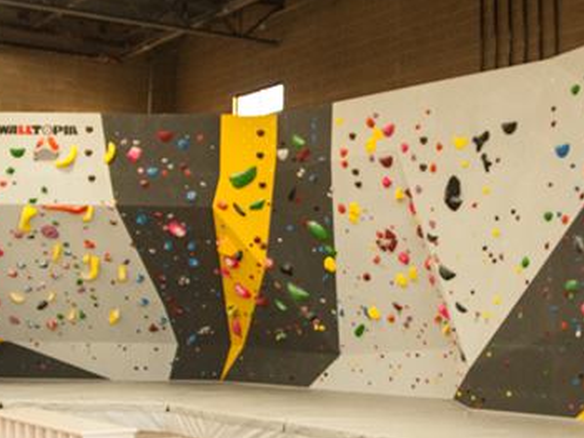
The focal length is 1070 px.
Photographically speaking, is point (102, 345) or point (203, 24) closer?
point (102, 345)

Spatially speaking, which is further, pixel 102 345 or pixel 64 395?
pixel 102 345

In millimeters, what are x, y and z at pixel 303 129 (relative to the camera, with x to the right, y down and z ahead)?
(101, -691, 8343)

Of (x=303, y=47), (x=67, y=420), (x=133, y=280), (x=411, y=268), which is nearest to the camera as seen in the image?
(x=67, y=420)

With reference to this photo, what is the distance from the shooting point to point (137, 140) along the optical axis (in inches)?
353

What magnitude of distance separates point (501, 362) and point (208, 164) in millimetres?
3189

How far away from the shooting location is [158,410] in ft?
24.6

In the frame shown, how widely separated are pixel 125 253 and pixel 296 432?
3.29 metres

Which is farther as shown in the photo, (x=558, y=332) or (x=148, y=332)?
(x=148, y=332)

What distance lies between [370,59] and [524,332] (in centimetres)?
581

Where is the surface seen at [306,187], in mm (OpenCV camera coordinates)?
(125, -240, 8292)

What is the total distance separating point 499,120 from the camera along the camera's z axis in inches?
268

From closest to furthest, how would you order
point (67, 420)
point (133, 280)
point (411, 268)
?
point (67, 420)
point (411, 268)
point (133, 280)

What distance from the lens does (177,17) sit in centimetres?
1404

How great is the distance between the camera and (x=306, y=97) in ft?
42.4

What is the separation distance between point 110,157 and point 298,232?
1746 millimetres

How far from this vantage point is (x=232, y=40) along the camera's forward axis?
574 inches

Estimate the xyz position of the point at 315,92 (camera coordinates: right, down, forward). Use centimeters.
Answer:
(29, -149, 1280)

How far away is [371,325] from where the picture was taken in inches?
319

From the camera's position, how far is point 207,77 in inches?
601

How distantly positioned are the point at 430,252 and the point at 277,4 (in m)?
6.85

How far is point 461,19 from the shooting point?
1052cm

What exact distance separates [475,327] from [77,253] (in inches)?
145
